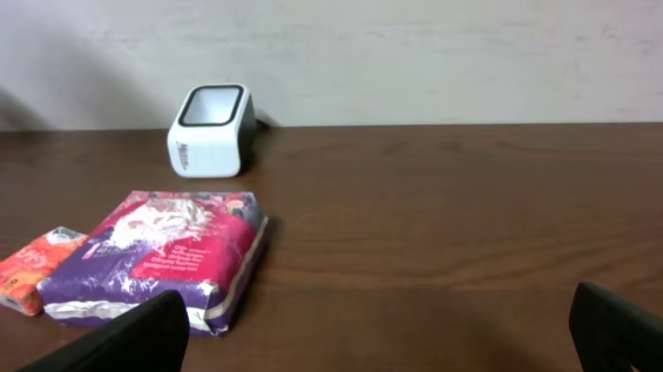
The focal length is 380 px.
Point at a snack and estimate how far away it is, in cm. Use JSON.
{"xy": [176, 242], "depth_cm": 27.9}
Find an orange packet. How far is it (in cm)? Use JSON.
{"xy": [32, 263], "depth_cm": 30.8}
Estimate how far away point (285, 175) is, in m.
0.483
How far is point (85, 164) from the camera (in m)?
0.527
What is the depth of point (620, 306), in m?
0.078
